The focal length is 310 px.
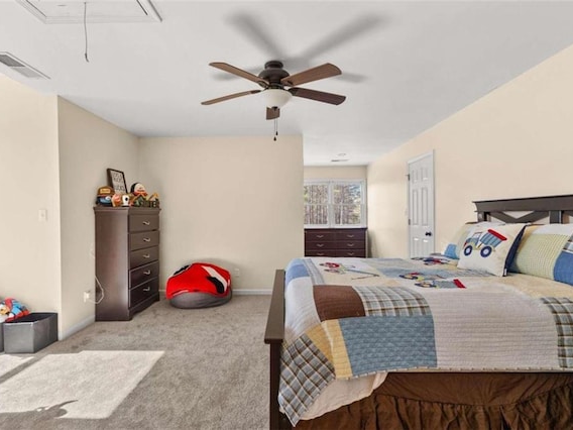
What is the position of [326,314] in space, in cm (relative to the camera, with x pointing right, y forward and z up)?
(17, 134, -43)

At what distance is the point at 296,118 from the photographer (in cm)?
364

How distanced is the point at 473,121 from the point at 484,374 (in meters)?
2.60

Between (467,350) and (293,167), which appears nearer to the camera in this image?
(467,350)

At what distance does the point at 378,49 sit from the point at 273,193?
260 centimetres

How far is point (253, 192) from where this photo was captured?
14.6ft

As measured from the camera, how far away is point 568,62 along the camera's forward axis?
7.05 ft

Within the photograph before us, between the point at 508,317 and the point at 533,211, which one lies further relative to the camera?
the point at 533,211

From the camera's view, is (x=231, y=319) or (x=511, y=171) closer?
(x=511, y=171)

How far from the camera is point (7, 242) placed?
9.15ft

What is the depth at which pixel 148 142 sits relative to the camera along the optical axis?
4421 mm

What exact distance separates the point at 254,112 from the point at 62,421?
298 centimetres

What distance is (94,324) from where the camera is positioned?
324 centimetres

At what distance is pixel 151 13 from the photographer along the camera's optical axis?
167 cm

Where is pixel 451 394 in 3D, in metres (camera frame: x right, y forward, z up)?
(0.75, 1.41, -0.81)

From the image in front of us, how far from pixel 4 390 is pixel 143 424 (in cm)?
114

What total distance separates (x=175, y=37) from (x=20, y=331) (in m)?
2.68

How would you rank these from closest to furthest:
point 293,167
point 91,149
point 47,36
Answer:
1. point 47,36
2. point 91,149
3. point 293,167

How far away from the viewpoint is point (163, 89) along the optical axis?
8.89 feet

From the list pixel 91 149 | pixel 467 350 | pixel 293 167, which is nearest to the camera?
pixel 467 350

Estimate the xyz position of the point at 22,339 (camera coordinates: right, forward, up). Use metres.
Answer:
(-2.23, 2.54, -1.05)

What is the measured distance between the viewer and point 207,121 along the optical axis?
145 inches

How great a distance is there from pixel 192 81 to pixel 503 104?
2.70 m
